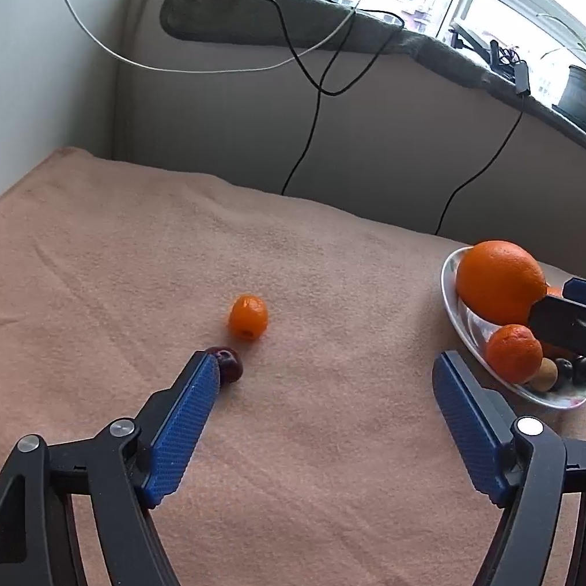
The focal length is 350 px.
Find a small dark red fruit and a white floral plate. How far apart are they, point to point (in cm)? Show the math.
Small dark red fruit: at (229, 361), depth ≈ 17.6 cm
White floral plate: at (574, 397), depth ≈ 21.3 cm
Offset across the image ≈ 25.3 cm
Depth offset = 21.3 - 17.6 = 3.7 cm
Distance = √(offset across the image² + depth offset²) = √(25.3² + 3.7²) = 25.6 cm
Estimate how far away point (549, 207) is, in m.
0.536
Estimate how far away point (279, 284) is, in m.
0.251
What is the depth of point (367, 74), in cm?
38.8
